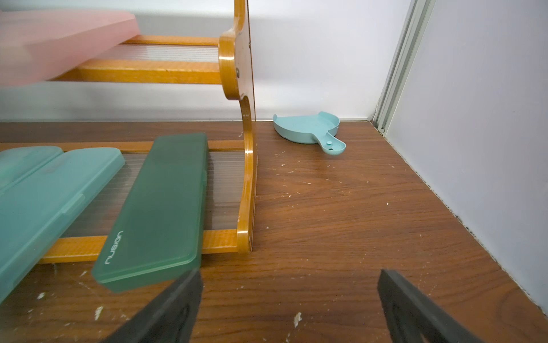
Hey, is the teal case at (69, 192) within 20 in of your fingertips right now? Answer: yes
Relative to my fingertips, how far to the side is the dark green case at (153, 244)? Answer: 4.3 in left
Work out how far the dark green case at (153, 244) is from the camera's viewpoint. Answer: ~6.3 in
